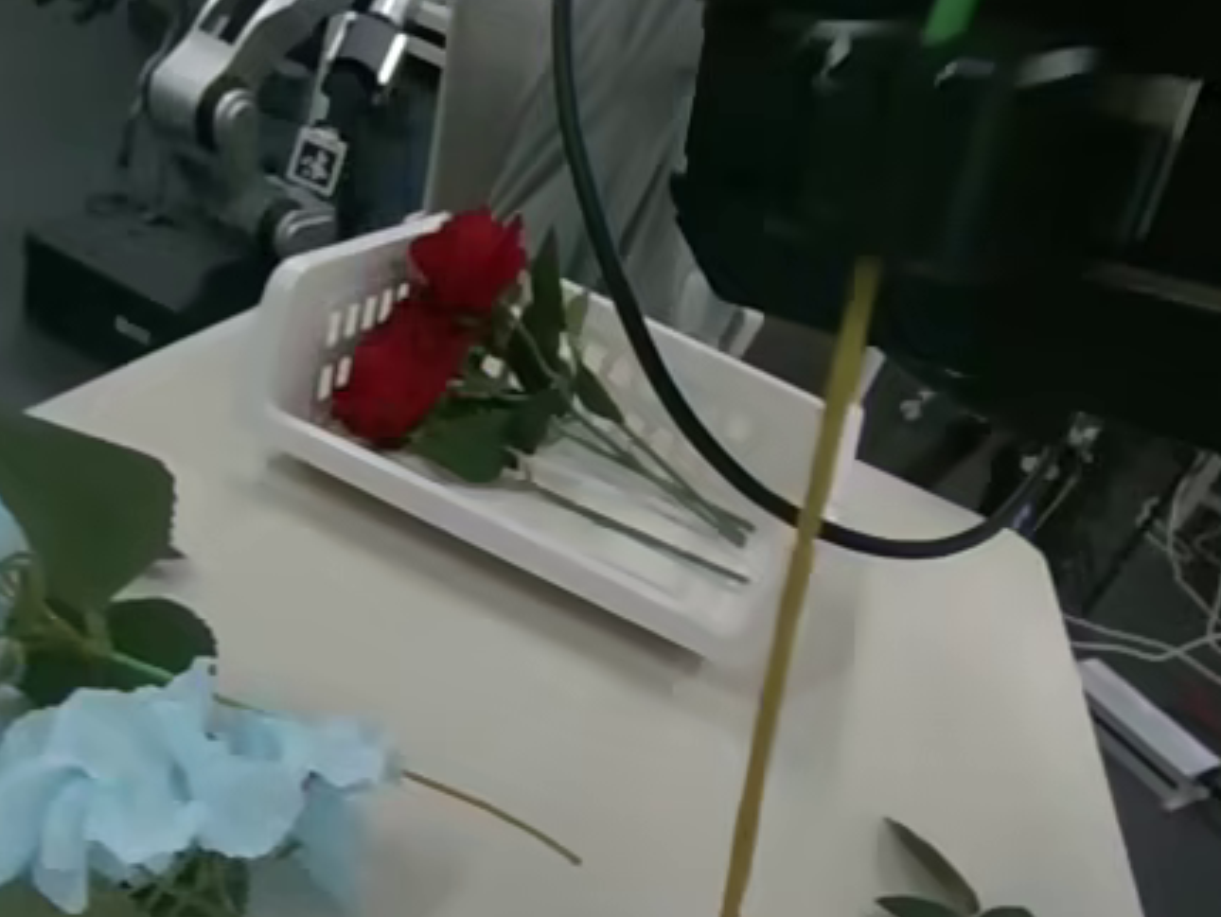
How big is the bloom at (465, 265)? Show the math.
Physical size ≈ 7.2 cm
Edge pixels: (425, 281), (523, 245)
Apparent size = √((523 - 425)² + (281 - 245)²) = 104 px
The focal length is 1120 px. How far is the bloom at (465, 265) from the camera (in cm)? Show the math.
Distance = focal length · physical size / apparent size = 1120 · 7.2 / 104 = 77.5 cm
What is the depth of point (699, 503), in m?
0.834
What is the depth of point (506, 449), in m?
0.776
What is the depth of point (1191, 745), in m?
2.458
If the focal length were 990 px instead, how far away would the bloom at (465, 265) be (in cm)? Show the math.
Distance = focal length · physical size / apparent size = 990 · 7.2 / 104 = 68.5 cm
